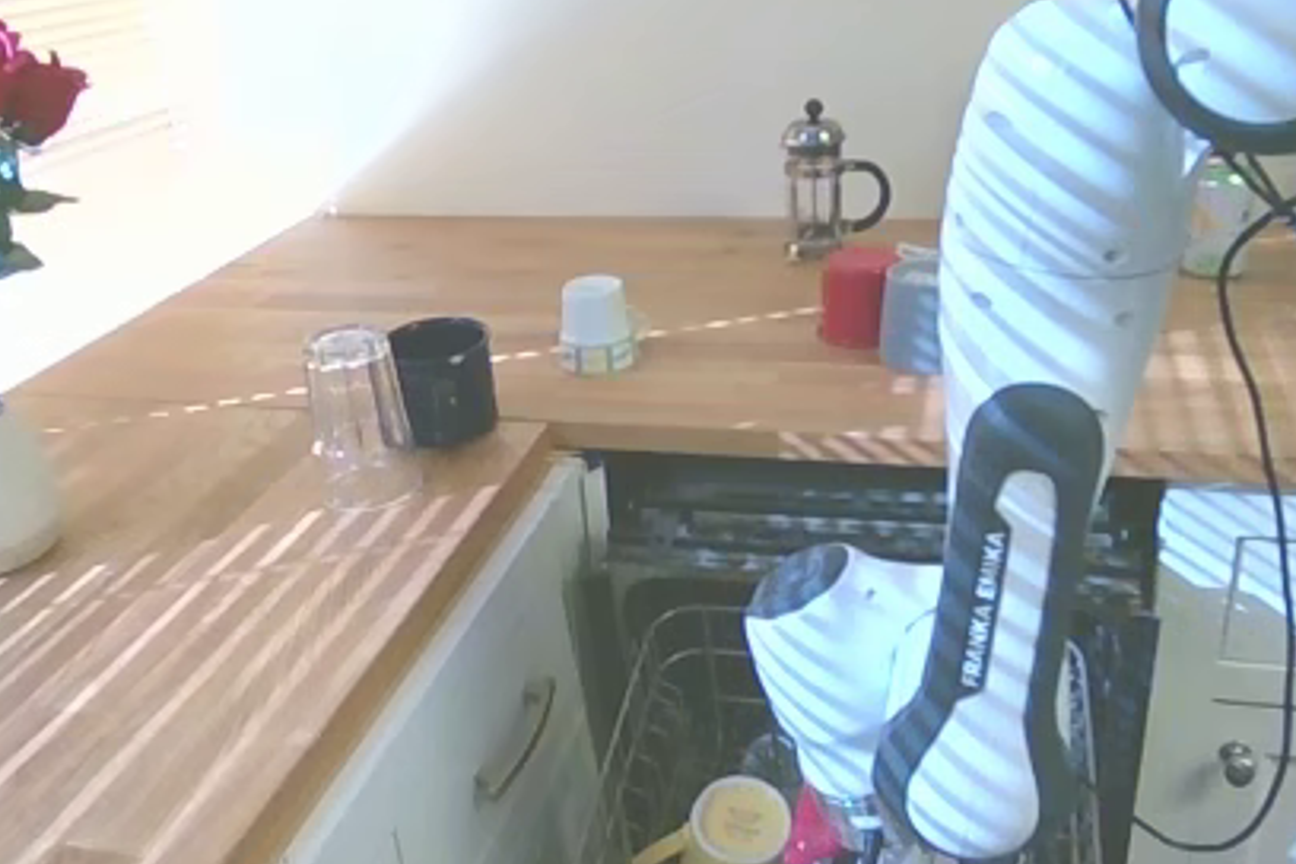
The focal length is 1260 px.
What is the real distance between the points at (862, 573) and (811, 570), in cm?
3.0
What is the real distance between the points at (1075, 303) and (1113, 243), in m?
0.032
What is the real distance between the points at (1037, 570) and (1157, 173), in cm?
18.8
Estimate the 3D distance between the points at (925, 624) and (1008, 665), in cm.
10.0
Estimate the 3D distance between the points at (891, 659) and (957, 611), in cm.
13.1
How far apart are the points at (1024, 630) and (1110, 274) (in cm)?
17.1
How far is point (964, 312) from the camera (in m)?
0.606
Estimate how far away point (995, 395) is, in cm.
58.3
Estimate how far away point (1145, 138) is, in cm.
54.8
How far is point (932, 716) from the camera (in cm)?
62.0
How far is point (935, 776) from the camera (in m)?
0.622
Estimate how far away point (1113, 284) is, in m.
0.573
